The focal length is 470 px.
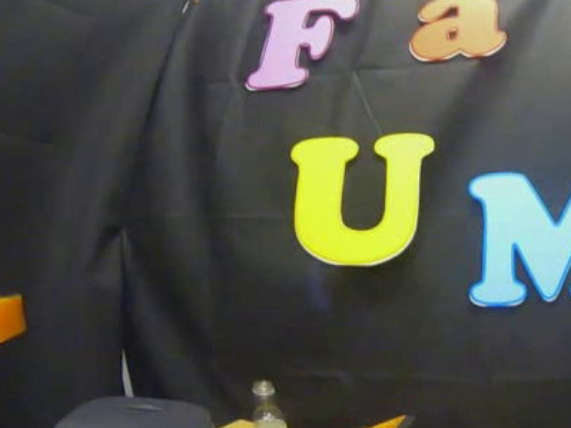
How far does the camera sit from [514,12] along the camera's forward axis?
970 mm

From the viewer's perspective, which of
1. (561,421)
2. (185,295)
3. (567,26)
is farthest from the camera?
(185,295)

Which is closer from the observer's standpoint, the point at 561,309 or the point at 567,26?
the point at 561,309

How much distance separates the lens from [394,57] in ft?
3.568

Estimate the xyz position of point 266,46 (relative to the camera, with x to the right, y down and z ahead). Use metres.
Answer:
(-0.103, -0.533, 1.286)

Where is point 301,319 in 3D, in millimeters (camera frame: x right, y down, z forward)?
(25, 268, 1046)

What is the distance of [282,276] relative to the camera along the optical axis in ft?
3.566

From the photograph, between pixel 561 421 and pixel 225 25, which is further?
pixel 225 25

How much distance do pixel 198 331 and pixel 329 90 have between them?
2.507 ft

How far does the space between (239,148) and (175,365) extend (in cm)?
67.2

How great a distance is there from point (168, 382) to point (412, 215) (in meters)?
0.878

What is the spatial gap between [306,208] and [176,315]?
1.673 feet

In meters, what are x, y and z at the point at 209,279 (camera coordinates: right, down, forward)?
(-0.211, 0.181, 1.191)

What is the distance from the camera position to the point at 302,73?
1201 mm

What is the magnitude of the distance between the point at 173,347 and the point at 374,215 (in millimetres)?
703

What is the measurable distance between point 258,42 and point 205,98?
0.766 feet

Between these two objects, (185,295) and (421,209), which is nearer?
(421,209)

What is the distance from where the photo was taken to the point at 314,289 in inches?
41.04

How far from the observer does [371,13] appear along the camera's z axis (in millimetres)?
1166

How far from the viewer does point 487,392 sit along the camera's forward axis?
2.699 ft

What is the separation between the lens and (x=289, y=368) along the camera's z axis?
1.045 metres

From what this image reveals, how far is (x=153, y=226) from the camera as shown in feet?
4.304

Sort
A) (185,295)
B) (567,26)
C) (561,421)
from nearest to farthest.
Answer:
(561,421) < (567,26) < (185,295)
